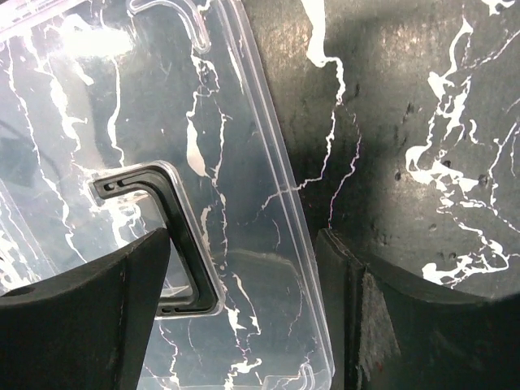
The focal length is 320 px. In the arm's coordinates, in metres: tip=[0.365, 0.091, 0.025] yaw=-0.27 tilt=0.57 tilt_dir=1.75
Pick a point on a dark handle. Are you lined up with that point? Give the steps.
Dark handle: pixel (152, 179)
Where the gripper would land: (250, 222)
Gap right in the picture ≈ -0.051 m
Gap up in the picture ≈ 0.019 m
Picture right, in the arm's axes = (cos(yaw), sin(yaw)) = (cos(-0.27), sin(-0.27)) = (0.964, -0.267)
Picture up, in the arm's axes = (-sin(yaw), cos(yaw)) = (0.267, 0.964)
Move = gap right × picture right + gap up × picture up = -0.051 × (0.964, -0.267) + 0.019 × (0.267, 0.964) = (-0.044, 0.032) m
Goal = tip + move = (0.365, 0.091) + (-0.044, 0.032) = (0.321, 0.123) m
Length of the move = √((-0.044)² + 0.032²) = 0.054 m
Lined up (within 0.02 m)? 0.054 ≥ 0.02, so no
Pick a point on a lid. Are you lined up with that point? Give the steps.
Lid: pixel (140, 127)
Where the gripper would land: (250, 222)
Gap right in the picture ≈ -0.055 m
Gap up in the picture ≈ 0.044 m
Picture right, in the arm's axes = (cos(yaw), sin(yaw)) = (cos(-0.27), sin(-0.27)) = (0.964, -0.267)
Picture up, in the arm's axes = (-sin(yaw), cos(yaw)) = (0.267, 0.964)
Move = gap right × picture right + gap up × picture up = -0.055 × (0.964, -0.267) + 0.044 × (0.267, 0.964) = (-0.041, 0.057) m
Goal = tip + move = (0.365, 0.091) + (-0.041, 0.057) = (0.324, 0.148) m
Length of the move = √((-0.041)² + 0.057²) = 0.070 m
Lined up (within 0.02 m)? 0.070 ≥ 0.02, so no
